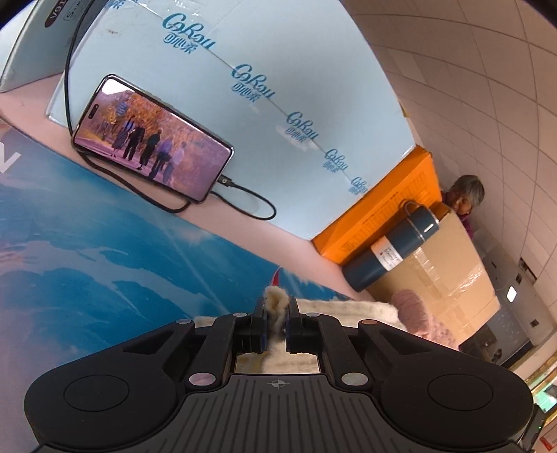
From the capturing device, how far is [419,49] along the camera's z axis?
2.054 m

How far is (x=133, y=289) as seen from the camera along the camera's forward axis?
0.145 meters

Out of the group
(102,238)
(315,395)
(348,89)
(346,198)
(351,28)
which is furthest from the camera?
(346,198)

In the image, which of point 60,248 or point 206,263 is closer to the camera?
point 60,248

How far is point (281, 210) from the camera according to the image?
1.271 ft

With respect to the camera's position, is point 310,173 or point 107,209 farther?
point 310,173

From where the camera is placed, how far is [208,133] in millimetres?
241

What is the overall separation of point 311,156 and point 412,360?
0.304m

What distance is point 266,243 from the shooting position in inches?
13.74

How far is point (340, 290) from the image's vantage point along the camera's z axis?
17.57 inches

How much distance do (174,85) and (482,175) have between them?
14.554 ft

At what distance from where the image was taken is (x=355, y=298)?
1.570 ft

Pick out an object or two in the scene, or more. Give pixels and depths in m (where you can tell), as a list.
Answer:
- light-blue box (243,87): 0.226 m
- phone (153,153): 0.217 m
- cream sweater (276,303)
- cardboard box (445,264): 0.529 m
- person (465,194)

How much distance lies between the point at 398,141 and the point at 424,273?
0.327 metres

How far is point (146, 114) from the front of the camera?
194mm

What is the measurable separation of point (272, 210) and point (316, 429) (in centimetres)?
34.3

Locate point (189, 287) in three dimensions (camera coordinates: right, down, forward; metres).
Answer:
(-0.067, 0.035, 0.186)

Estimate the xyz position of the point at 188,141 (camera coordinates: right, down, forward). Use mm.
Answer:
(-89, -97, 232)
